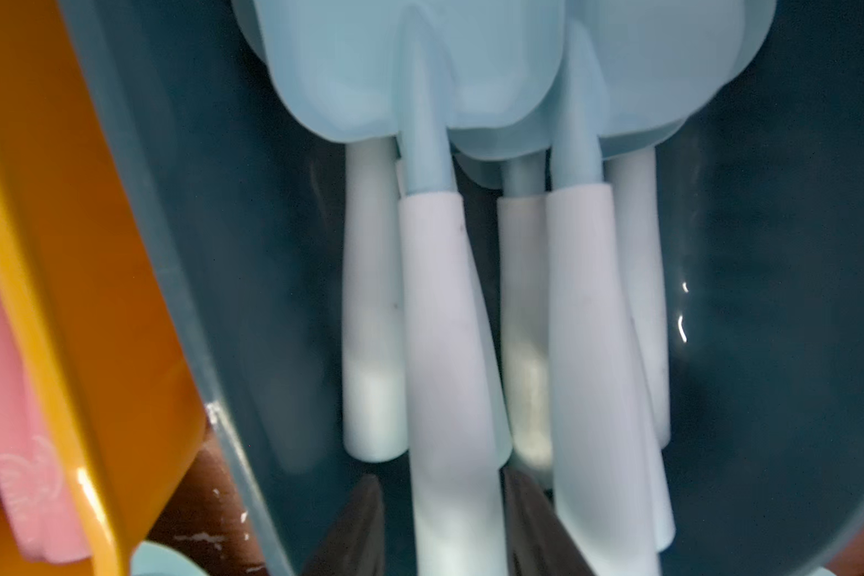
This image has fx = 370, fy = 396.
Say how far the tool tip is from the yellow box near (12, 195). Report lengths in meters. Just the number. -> 0.106
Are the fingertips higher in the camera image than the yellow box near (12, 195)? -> no
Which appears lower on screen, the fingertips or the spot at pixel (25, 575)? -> the spot at pixel (25, 575)
